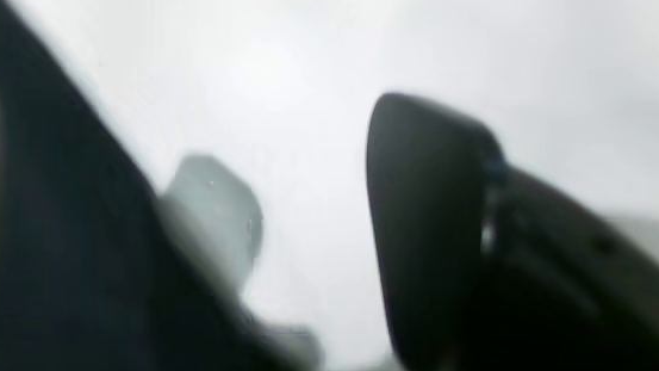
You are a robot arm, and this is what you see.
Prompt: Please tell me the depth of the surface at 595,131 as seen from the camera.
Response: 172 mm

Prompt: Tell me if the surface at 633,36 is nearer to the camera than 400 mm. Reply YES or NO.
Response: YES

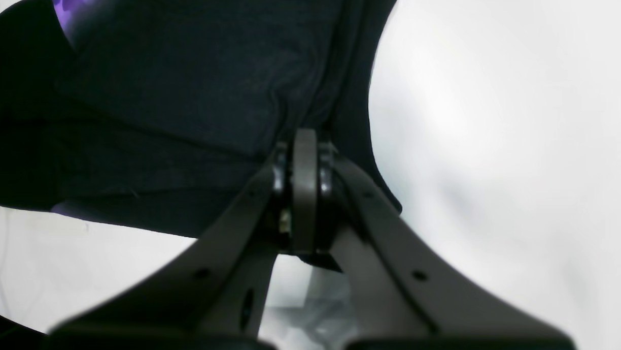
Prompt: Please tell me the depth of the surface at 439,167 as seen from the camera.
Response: 174 mm

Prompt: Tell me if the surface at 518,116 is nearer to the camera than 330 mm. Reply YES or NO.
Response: YES

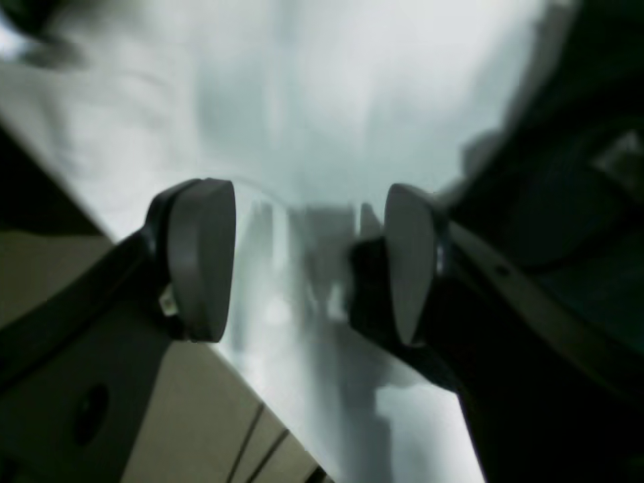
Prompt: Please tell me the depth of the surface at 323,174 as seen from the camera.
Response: 200 mm

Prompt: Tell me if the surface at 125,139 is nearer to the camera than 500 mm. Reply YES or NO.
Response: YES

